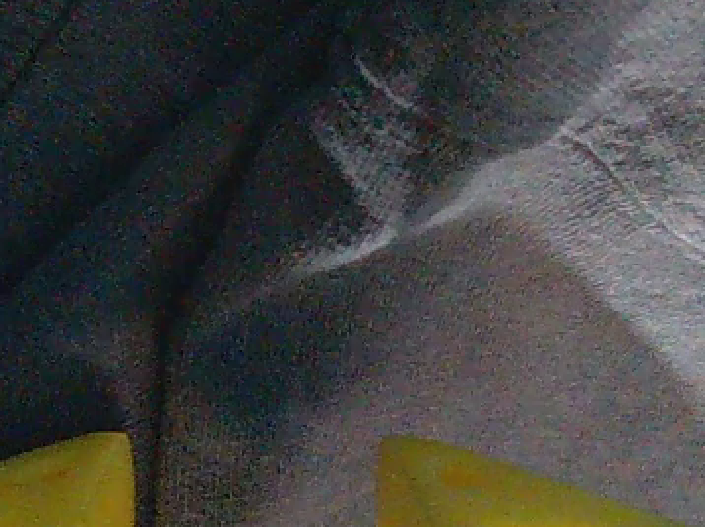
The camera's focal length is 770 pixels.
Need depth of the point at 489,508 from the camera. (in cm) Roughly 8 cm from the viewpoint.
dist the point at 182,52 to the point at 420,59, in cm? ~3 cm
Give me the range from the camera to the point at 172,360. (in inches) Roughly 4 in.
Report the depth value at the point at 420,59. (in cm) The camera is 9 cm from the point at 420,59.
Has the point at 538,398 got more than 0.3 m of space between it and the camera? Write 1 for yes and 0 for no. 0
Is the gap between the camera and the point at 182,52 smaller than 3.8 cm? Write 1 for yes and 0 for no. 0
